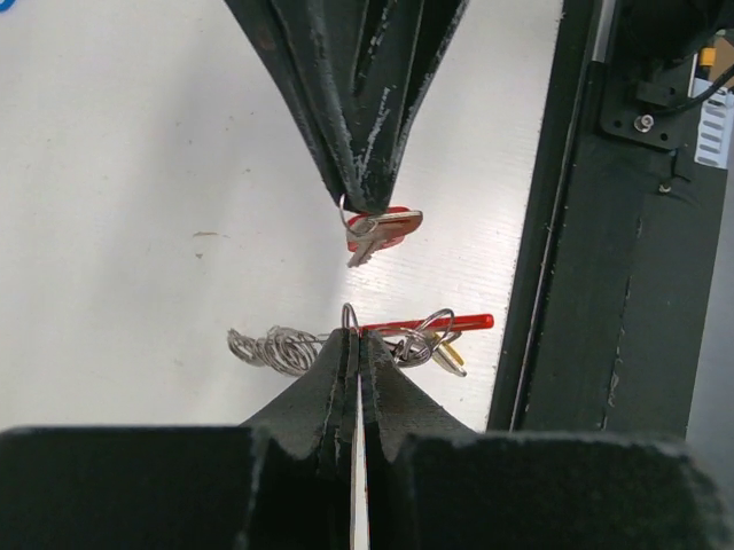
depth to the surface at (44, 165)	359 millimetres
the surface at (288, 210) z distance from camera	370 millimetres
the surface at (185, 235) z-depth	362 millimetres
larger camera distance the surface at (658, 386) or the surface at (265, 501)	the surface at (658, 386)
depth of the surface at (438, 180)	382 millimetres
the surface at (684, 136) z distance from camera	402 millimetres
